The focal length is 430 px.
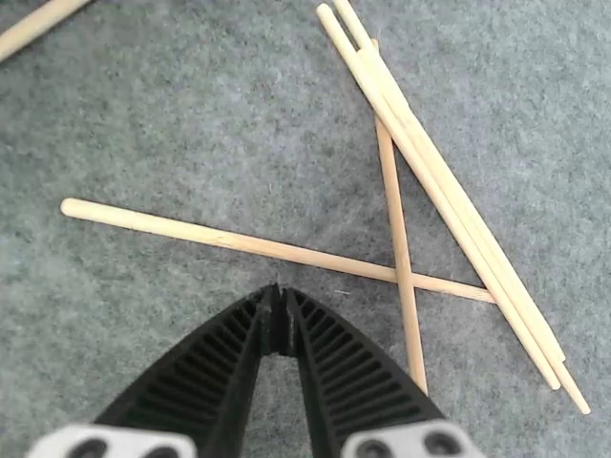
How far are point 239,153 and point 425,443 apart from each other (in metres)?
0.116

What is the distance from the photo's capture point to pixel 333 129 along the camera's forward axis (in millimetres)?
176

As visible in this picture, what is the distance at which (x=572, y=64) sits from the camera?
0.248m

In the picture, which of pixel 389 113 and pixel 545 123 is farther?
pixel 545 123

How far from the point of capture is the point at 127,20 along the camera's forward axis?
0.151m

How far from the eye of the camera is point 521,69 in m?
0.229

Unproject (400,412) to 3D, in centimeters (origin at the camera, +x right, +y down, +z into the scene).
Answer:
(1.7, 3.6, 8.5)

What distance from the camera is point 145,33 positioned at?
152 millimetres

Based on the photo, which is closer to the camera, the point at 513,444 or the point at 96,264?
the point at 96,264

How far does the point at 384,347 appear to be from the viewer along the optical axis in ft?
0.550

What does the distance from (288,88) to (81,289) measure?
0.341ft

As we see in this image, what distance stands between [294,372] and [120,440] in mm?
86

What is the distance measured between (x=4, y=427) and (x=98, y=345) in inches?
1.23

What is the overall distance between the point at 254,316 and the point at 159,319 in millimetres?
37

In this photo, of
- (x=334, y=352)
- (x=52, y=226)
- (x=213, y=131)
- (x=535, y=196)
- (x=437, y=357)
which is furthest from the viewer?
(x=535, y=196)

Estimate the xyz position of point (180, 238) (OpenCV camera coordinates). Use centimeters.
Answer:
(-4.5, 0.3, 14.4)

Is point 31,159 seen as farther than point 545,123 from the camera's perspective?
No

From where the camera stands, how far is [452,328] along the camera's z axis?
18.2 centimetres

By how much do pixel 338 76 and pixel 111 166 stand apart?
0.097 meters

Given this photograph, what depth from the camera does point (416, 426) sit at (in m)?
0.079

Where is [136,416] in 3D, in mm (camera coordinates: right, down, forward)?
(-33, 35, 81)

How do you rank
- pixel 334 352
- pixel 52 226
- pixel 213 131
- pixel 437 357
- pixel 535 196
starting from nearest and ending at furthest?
pixel 334 352 < pixel 52 226 < pixel 213 131 < pixel 437 357 < pixel 535 196

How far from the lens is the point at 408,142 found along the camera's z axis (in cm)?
18.0
